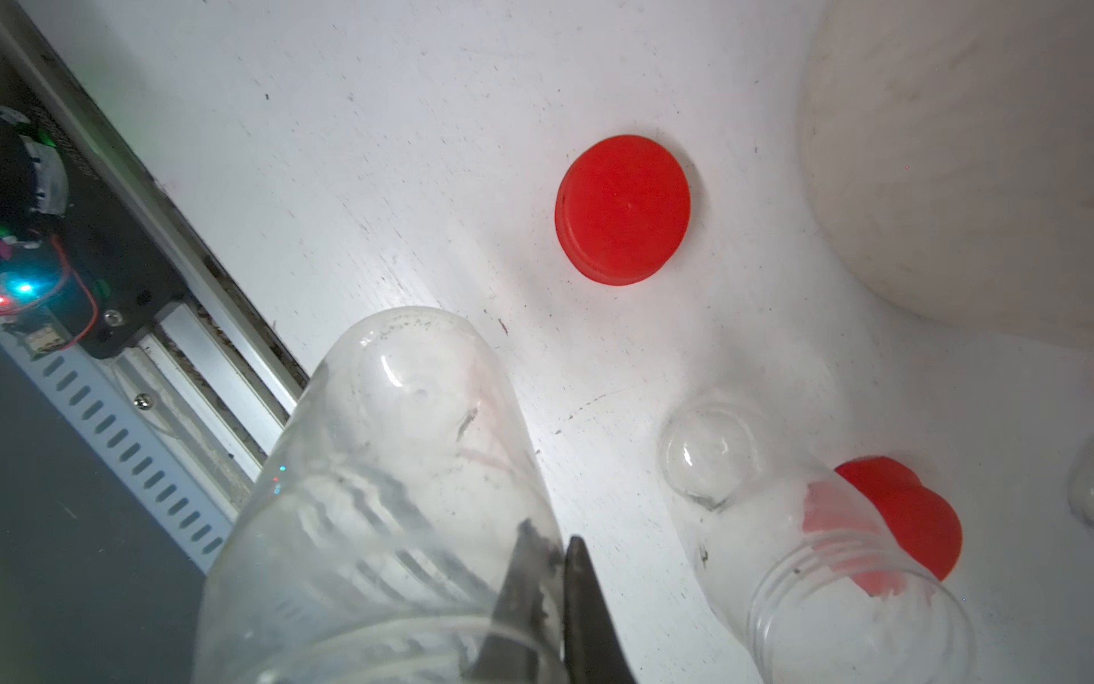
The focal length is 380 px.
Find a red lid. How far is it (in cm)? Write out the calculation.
Position in the image: (624, 198)
Endpoints: (574, 162), (669, 257)
Apparent size = √((669 - 574)² + (257 - 162)²) = 134 px
Real size ≈ 6.4 cm
Depth = focal length × real size / apparent size = 380 × 6.4 / 134 = 18.1 cm
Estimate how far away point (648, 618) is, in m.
0.259
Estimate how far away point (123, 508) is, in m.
0.254
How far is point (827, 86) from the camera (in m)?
0.184
